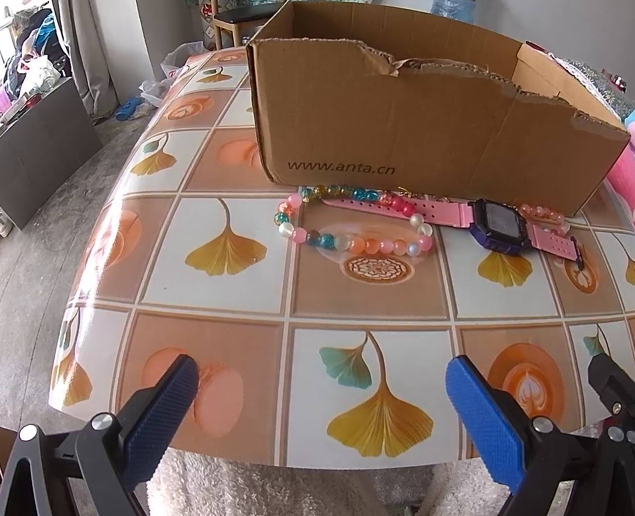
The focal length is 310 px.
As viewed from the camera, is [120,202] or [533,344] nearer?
[533,344]

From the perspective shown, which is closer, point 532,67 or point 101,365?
point 101,365

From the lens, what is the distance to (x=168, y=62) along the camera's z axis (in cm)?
116.5

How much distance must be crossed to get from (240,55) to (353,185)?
372 mm

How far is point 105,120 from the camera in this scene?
1.221 m

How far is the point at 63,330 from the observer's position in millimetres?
151

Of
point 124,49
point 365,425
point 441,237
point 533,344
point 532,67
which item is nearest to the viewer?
point 365,425

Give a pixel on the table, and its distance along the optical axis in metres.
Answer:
[229,299], 0.169 metres

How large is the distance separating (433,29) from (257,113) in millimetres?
274

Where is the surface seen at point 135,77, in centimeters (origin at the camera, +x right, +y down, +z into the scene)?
(-93.1, -94.8, 116.1)

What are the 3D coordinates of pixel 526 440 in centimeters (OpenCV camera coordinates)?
(5.5, 4.7, 5.5)

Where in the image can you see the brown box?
(416,136)

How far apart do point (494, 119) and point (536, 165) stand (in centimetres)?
6.6

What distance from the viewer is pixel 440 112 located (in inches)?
6.42

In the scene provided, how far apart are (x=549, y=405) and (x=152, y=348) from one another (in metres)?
0.240

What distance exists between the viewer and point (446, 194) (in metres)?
0.224

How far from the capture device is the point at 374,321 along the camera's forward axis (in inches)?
6.45

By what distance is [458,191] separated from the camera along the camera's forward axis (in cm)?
22.0

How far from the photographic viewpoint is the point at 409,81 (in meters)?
0.148

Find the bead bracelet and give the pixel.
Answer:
(352,235)
